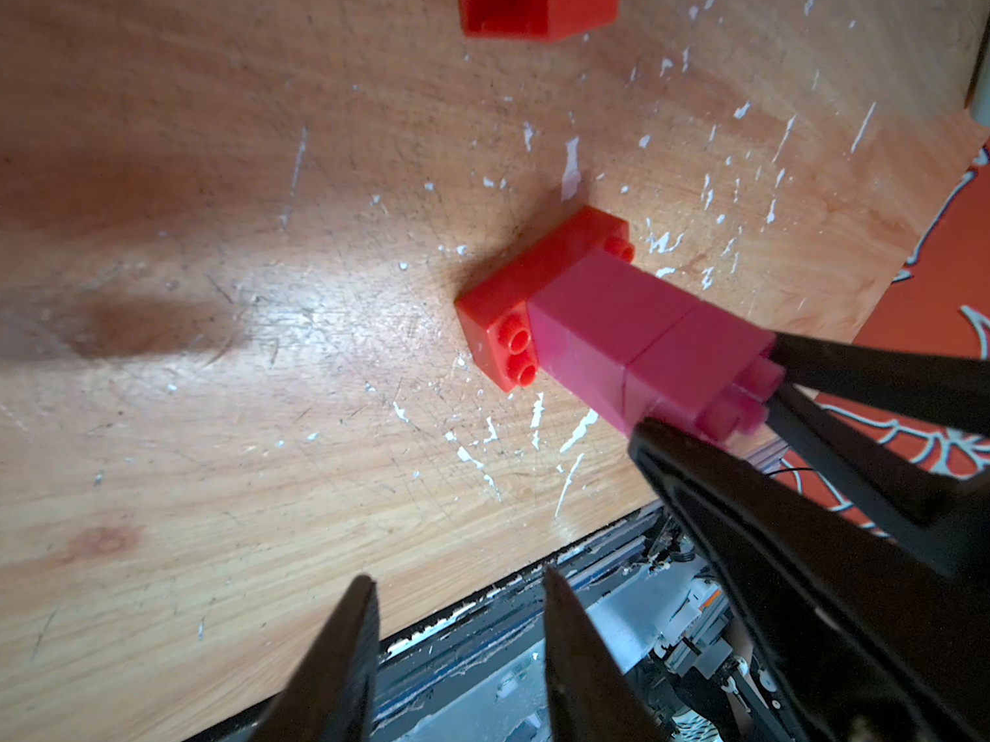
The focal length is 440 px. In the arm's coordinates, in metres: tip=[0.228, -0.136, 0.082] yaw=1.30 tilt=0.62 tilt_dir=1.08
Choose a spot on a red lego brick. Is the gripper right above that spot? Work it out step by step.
Red lego brick: at (544, 6)
Spot straight below the gripper: (335, 414)
Error right in the image ~ 0.045 m
Error up in the image ~ 0.099 m
Image right, in the arm's axes = (cos(yaw), sin(yaw)) = (cos(1.30), sin(1.30)) = (0.267, 0.964)
Image up, in the arm's axes = (-sin(yaw), cos(yaw)) = (-0.964, 0.267)
Move = error right * image right + error up * image up = 0.045 * (0.267, 0.964) + 0.099 * (-0.964, 0.267) = (-0.083, 0.070) m
Target = tip + move = (0.228, -0.136) + (-0.083, 0.070) = (0.145, -0.066) m
Length of the move = sqrt((-0.083)**2 + 0.070**2) = 0.109 m
Lined up (within 0.02 m)? 0.109 >= 0.02, so no
